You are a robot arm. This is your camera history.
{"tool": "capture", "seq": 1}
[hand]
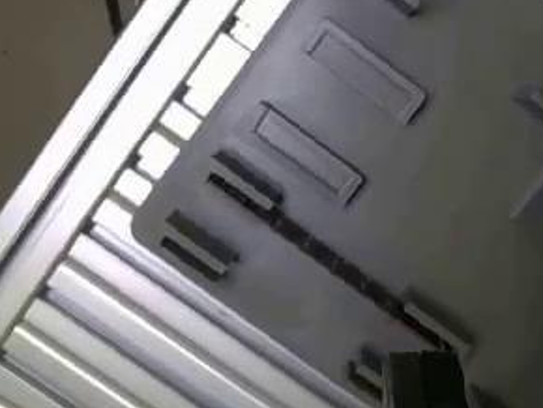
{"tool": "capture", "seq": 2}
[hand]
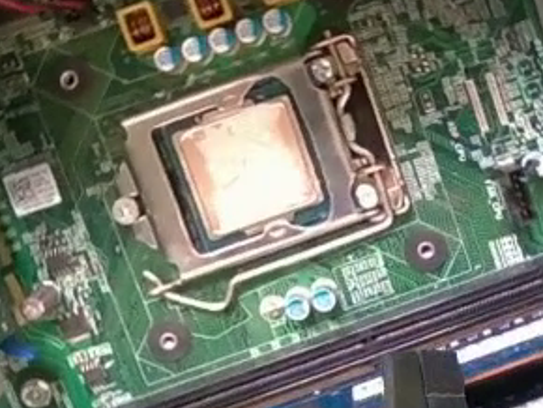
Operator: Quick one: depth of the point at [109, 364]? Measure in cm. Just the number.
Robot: 21.1
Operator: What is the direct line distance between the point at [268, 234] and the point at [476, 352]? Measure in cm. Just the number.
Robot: 6.2
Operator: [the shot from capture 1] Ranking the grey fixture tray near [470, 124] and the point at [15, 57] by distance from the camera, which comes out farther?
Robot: point at [15, 57]
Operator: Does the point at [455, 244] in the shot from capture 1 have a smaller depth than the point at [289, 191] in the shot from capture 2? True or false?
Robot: false
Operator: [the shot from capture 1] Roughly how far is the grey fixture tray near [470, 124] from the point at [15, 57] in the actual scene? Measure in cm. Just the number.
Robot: 97.1
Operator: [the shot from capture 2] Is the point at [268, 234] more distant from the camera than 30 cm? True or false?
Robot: false
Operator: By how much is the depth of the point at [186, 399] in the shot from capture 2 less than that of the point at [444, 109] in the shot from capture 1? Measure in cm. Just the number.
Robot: 12.9
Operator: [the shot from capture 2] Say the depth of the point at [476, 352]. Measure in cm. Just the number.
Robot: 17.7
